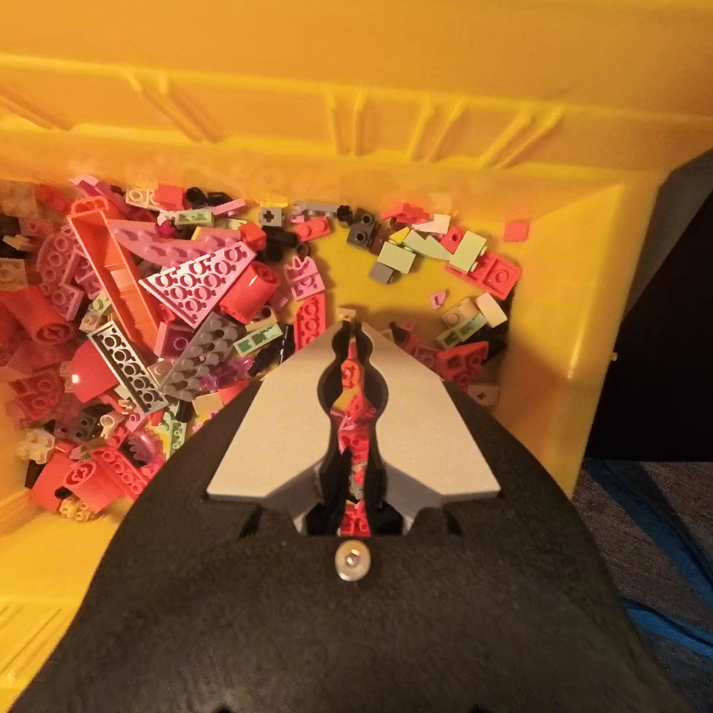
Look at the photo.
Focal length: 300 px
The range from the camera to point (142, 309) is 15 centimetres.
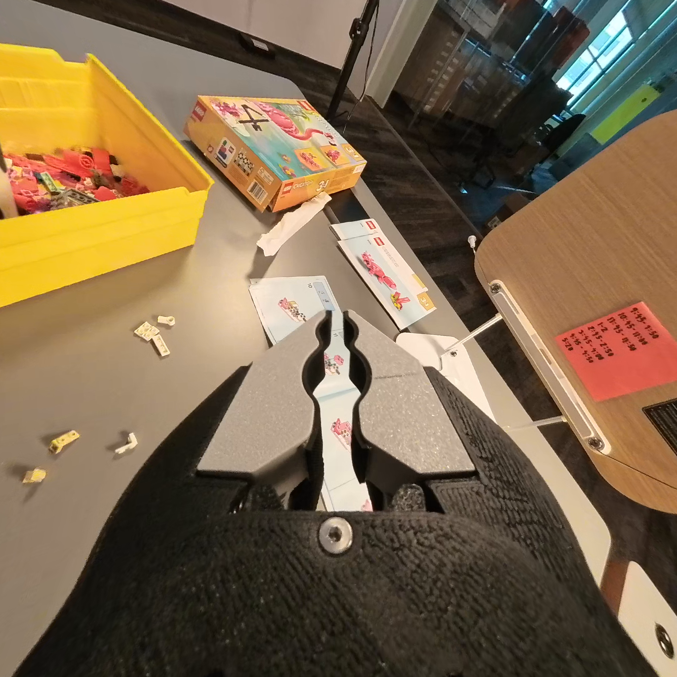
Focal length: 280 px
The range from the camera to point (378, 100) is 311 centimetres.
